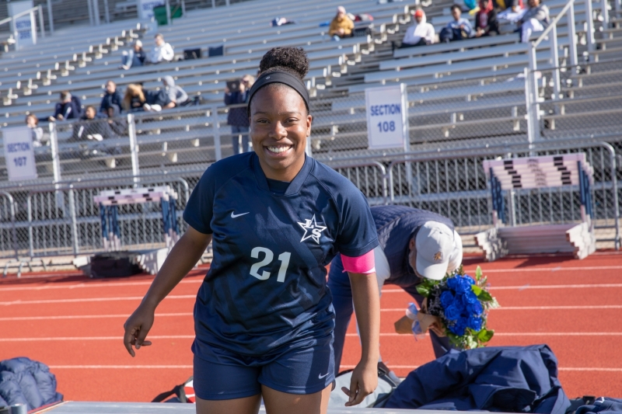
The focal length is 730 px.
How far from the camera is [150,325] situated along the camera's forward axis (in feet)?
8.26

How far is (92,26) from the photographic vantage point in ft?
88.4

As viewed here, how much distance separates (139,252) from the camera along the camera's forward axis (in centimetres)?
1165

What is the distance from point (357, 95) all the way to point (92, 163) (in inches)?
231

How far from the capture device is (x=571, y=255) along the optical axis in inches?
391

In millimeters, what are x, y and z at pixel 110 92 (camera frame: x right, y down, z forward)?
(-4451, -2549, 16141)

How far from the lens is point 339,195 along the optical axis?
7.98ft

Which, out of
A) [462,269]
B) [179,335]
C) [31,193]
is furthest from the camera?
[31,193]

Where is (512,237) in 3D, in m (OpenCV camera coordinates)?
(2.88, 0.43, 10.41)

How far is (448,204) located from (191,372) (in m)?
5.94

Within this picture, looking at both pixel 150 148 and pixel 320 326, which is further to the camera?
pixel 150 148

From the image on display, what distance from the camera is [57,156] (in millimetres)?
14094

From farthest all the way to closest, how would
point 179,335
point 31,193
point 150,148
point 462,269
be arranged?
point 150,148 > point 31,193 > point 179,335 > point 462,269

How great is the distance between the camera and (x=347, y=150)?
14.8 metres

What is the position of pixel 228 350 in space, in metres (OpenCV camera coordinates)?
(-0.27, 0.47, 2.38)

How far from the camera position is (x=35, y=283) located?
11859mm

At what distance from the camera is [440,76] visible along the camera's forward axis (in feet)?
52.3

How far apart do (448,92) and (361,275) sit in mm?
11673

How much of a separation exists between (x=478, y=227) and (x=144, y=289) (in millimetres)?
5117

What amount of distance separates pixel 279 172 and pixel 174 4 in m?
25.6

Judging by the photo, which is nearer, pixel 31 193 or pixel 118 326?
pixel 118 326

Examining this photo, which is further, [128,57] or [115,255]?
[128,57]

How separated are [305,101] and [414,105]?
12486 mm
